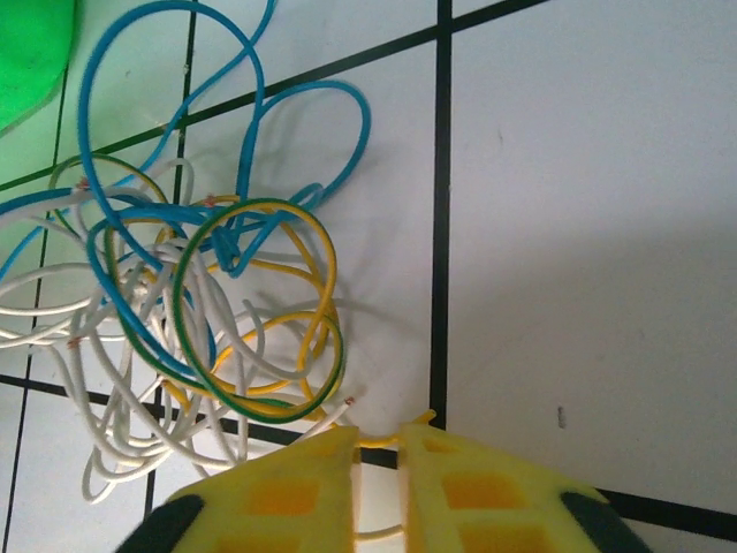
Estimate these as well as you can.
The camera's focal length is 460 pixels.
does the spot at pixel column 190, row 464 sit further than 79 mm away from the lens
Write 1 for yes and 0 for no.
1
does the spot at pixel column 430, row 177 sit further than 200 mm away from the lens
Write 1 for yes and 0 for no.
0
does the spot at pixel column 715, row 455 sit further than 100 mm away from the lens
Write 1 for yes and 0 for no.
0
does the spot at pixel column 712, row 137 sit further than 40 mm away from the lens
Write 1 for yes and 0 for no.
1
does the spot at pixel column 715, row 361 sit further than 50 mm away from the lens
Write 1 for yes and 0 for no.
1
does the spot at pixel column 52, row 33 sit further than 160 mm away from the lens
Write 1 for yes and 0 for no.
1
